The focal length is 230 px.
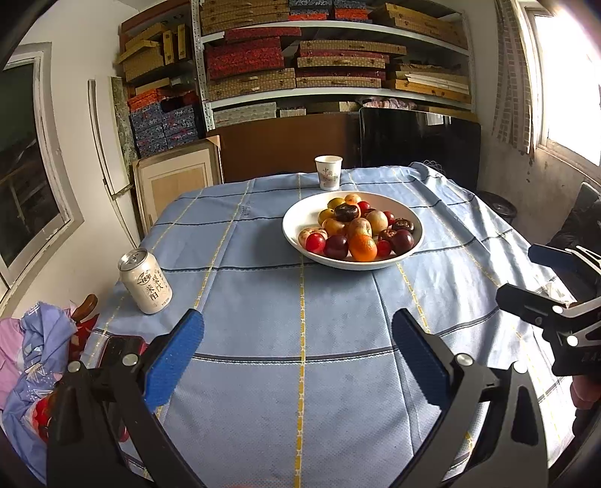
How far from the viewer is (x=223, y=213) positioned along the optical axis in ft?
1.786

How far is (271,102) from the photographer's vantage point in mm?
1204

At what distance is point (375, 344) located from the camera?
9.44 inches

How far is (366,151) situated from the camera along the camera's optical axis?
1244 mm

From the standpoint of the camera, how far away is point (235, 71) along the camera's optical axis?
3.174 feet

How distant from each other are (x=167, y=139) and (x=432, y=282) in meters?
1.651

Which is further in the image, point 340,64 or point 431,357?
point 340,64

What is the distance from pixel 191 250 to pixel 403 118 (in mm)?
1341

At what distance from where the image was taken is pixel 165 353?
0.070 metres

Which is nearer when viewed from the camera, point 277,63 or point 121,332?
point 121,332

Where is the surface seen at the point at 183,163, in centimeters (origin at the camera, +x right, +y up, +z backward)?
(-70.4, 51.7, -123.7)

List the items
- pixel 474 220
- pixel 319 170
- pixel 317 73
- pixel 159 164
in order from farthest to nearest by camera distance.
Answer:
pixel 159 164, pixel 317 73, pixel 319 170, pixel 474 220

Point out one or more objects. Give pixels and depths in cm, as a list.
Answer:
- drink can [145, 282]: 26.8 cm
- paper cup [328, 172]: 56.8 cm

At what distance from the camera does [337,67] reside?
1.065m

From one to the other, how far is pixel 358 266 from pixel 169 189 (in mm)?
1383

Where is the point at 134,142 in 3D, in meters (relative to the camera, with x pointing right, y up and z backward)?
(-1.170, 0.758, -1.226)

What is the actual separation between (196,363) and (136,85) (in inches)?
72.11

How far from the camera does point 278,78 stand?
3.507ft
